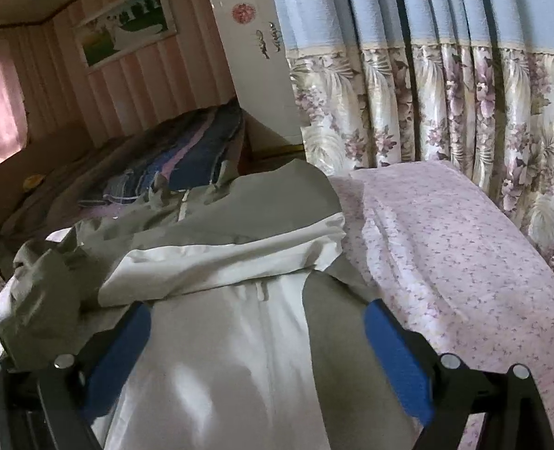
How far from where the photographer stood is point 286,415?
7.81 inches

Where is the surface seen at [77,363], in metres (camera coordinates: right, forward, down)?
(-0.059, 0.063, 0.042)

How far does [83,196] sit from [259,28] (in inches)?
77.57

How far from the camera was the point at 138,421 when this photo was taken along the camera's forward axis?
0.204 m

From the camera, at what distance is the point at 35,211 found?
5.339 ft

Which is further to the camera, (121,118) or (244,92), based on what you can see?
(121,118)

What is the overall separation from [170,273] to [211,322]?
0.080 metres

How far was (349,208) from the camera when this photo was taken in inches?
16.79

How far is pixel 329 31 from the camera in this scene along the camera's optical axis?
1.273ft

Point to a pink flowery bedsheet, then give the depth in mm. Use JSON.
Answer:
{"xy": [465, 278], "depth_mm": 267}

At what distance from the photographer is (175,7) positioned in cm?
231.9

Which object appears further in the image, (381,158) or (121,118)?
(121,118)

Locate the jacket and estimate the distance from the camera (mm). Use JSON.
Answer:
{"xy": [228, 380], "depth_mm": 231}

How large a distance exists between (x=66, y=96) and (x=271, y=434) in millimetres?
4147

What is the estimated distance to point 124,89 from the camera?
2.835 m

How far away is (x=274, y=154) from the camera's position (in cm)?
269.5

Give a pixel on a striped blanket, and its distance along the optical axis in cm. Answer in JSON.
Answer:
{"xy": [181, 157], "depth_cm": 154.8}

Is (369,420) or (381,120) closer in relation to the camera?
(369,420)

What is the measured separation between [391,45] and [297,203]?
0.344 metres

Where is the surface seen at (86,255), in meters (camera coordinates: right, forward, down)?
(-0.320, 0.406, 0.053)
